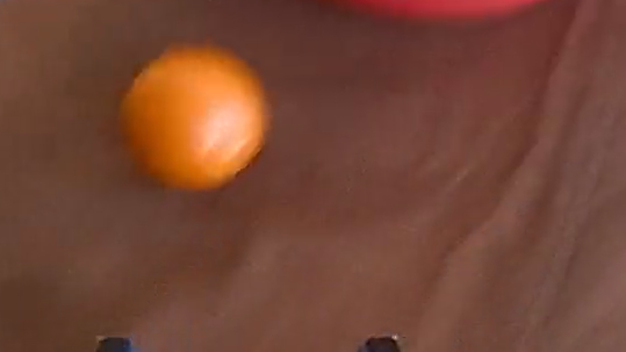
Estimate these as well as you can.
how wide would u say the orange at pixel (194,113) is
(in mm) 38
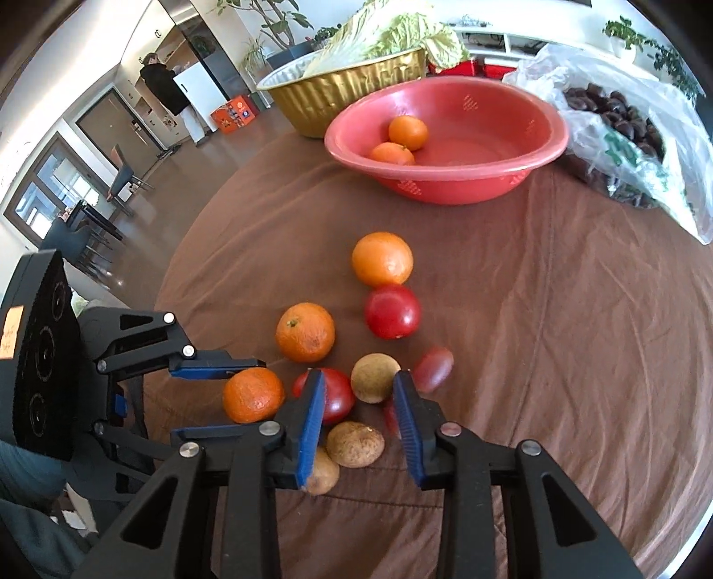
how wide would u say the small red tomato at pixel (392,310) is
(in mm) 30
